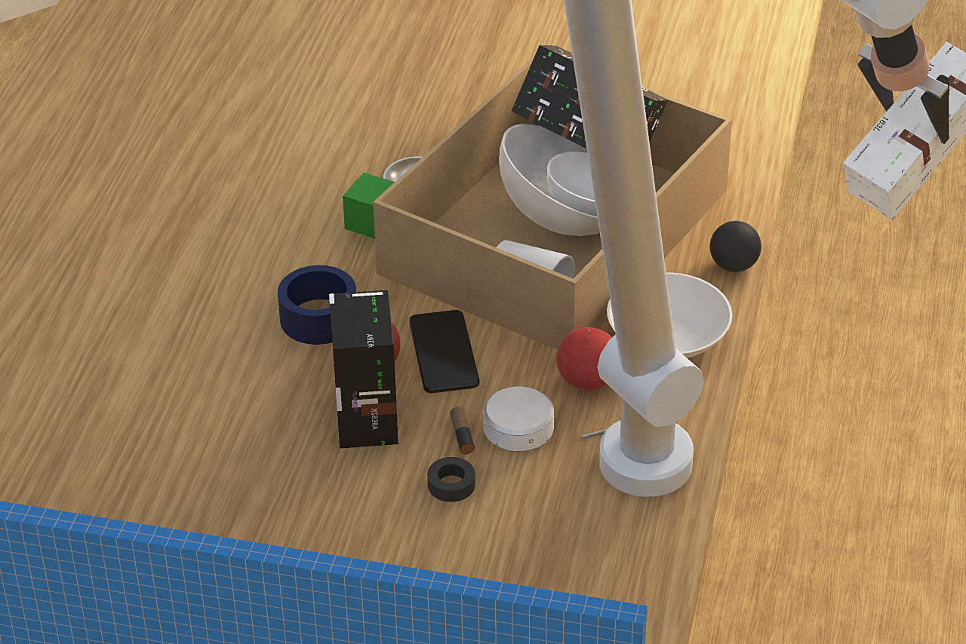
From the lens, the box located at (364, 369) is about 2.68 m away.
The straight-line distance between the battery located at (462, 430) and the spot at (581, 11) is 0.70 m.
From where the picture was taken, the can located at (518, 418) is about 2.75 m away.
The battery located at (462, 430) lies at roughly 2.76 m from the camera.
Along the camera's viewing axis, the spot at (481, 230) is 3.07 m out.
